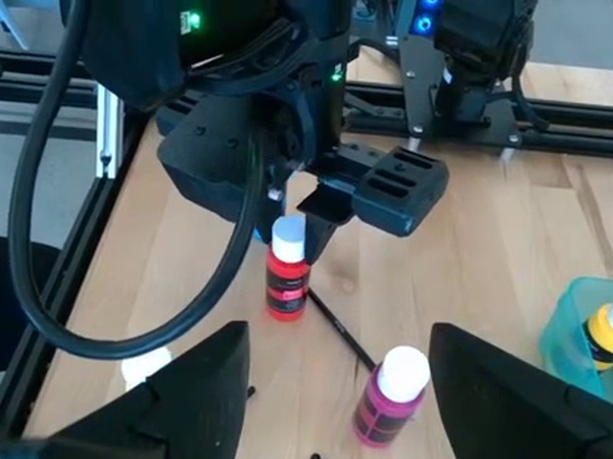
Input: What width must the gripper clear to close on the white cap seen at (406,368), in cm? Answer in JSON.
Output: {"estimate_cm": 2.5}
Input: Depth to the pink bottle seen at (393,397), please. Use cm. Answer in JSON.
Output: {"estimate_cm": 27.4}
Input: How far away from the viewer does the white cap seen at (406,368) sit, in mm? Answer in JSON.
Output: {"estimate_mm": 268}
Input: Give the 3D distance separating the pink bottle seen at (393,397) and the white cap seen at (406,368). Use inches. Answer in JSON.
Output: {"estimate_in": 0.8}
